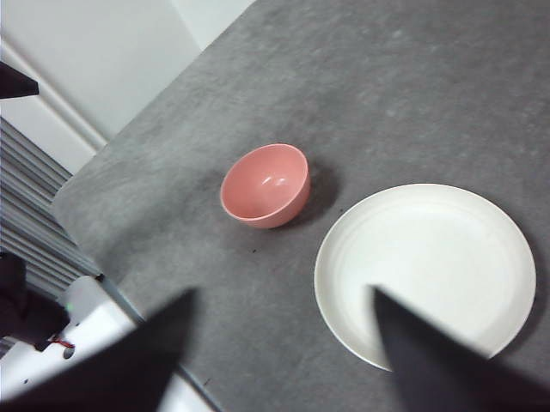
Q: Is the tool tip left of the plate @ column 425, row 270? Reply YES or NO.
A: YES.
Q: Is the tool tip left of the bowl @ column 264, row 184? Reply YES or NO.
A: NO.
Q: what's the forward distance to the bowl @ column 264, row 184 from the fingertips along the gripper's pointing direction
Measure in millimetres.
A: 413 millimetres.
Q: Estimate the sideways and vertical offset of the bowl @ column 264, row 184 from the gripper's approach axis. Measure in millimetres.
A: Left 25 millimetres, then down 97 millimetres.
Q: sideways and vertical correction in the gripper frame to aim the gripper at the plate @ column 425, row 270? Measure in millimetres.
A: Right 146 millimetres, then down 134 millimetres.
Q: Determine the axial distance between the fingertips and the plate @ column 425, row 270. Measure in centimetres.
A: 24.1 centimetres.
